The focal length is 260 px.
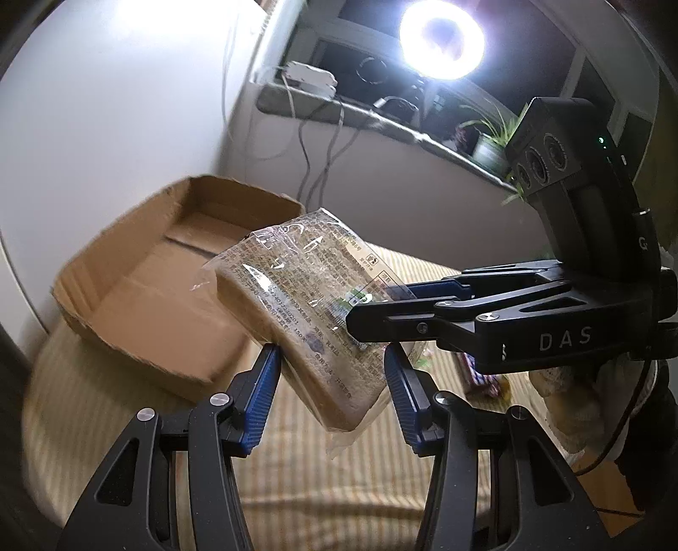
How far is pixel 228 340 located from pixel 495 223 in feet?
2.858

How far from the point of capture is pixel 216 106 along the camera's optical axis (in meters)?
0.408

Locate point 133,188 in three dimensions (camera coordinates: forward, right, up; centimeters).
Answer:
(25.5, -26.8, 12.5)

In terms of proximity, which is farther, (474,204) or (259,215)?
(474,204)

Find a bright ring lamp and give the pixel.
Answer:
(440, 38)

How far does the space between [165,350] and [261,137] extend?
588mm

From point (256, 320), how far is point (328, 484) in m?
0.142

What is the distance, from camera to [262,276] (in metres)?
0.122

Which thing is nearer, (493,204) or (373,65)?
(493,204)

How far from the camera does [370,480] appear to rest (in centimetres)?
16.4

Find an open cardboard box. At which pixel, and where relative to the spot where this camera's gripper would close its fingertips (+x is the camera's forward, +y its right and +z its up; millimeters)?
(148, 334), offset (53, -162, -11)

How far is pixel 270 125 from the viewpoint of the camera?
560 millimetres

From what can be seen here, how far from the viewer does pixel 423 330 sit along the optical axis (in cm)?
9.8

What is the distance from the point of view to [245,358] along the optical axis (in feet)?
0.691

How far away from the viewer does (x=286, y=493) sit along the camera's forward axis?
0.138 m

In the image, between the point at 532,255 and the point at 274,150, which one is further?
the point at 532,255

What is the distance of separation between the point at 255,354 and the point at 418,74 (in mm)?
845

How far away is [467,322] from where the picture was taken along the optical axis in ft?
0.274

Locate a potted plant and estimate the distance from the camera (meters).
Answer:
(491, 143), 0.633 meters

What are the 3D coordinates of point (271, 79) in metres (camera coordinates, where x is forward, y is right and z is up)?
(0.513, -0.161, 0.523)
